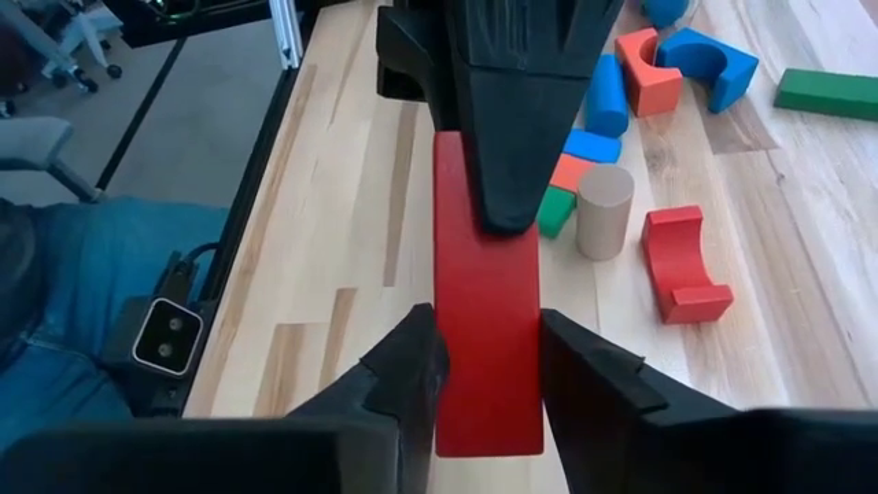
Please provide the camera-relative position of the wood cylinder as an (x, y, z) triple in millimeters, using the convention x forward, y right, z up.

(240, 86, 30)

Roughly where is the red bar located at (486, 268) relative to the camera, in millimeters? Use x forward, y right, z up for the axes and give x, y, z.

(101, 9, -4)

